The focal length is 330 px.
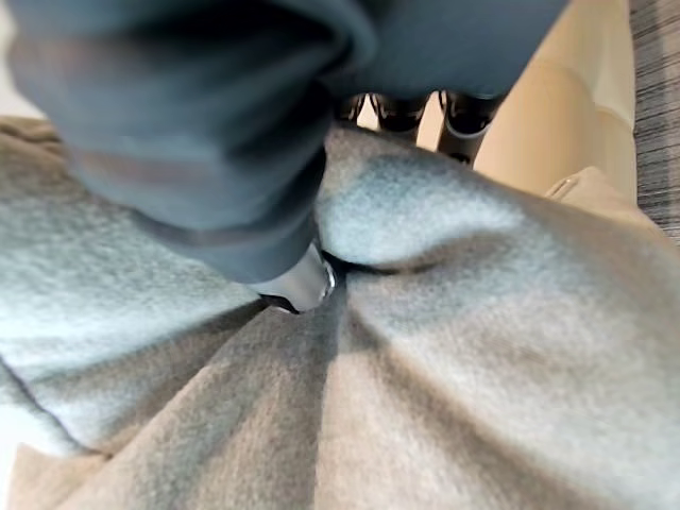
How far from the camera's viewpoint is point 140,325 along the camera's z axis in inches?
3.21

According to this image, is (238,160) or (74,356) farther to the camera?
(74,356)

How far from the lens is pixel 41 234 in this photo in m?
0.065

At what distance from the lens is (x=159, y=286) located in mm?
79

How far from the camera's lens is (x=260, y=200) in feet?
0.203

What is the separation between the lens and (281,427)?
8.7cm

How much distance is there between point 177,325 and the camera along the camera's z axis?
0.285ft

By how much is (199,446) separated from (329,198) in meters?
0.068

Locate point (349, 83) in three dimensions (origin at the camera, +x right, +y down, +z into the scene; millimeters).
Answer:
(5, -40, 70)

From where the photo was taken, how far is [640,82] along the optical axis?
0.564m

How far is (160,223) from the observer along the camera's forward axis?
66mm

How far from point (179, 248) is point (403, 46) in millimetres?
59

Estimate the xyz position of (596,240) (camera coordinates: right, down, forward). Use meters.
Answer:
(0.071, -0.008, 0.087)

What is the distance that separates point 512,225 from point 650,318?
40 millimetres

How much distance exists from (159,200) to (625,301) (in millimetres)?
107

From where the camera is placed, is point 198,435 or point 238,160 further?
point 198,435

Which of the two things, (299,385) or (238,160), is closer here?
(238,160)
